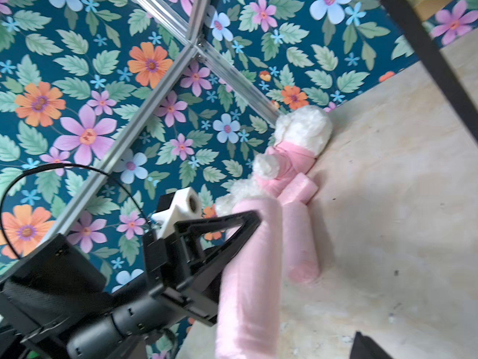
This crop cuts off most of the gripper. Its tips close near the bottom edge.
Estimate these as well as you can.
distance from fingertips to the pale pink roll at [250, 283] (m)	0.090
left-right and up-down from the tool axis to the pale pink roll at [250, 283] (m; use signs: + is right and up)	(0.006, -0.040)
